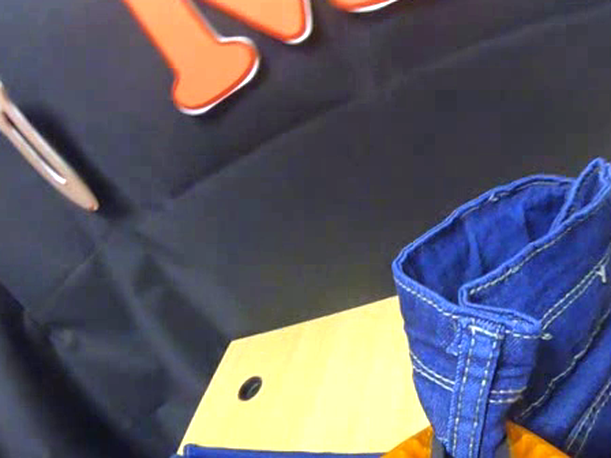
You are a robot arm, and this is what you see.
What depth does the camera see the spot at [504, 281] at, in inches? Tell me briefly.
4.4in from the camera.

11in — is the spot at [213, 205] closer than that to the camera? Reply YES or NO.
NO

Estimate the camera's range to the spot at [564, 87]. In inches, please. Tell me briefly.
Roughly 13.1in.

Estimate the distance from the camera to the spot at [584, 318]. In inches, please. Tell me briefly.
Roughly 4.5in.

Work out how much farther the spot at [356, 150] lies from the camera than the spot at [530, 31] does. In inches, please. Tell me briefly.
I'd say 5.7in.

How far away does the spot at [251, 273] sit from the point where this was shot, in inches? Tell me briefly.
That's 26.0in.

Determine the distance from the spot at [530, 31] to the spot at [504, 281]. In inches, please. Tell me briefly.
Somewhere around 12.5in.

